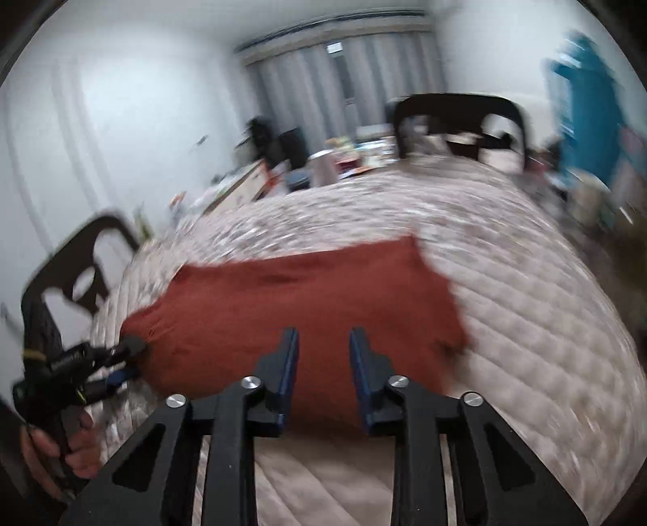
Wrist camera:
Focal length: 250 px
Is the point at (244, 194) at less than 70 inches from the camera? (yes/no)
No.
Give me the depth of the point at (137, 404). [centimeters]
19.8 centimeters.
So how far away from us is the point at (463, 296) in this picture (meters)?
0.219 meters.
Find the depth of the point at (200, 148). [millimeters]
2263 millimeters.
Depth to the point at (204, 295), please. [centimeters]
27.5 centimeters.
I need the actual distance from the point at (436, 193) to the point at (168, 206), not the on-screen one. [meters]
1.907 meters.
